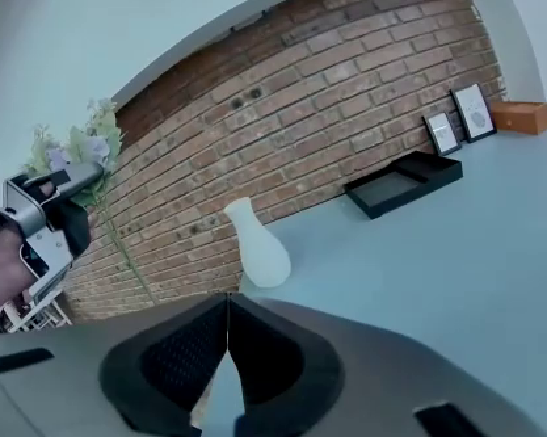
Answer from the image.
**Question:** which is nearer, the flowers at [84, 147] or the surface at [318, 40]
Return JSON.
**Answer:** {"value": "flowers at [84, 147]"}

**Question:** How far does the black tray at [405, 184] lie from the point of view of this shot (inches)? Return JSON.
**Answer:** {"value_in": 23}

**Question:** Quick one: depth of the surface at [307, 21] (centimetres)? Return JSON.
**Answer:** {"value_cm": 48}

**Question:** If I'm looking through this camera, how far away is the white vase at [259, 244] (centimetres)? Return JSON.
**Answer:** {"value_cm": 42}

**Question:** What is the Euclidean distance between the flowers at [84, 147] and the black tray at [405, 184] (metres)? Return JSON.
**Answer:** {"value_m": 0.77}

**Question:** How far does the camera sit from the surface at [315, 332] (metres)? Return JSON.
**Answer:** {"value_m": 0.07}

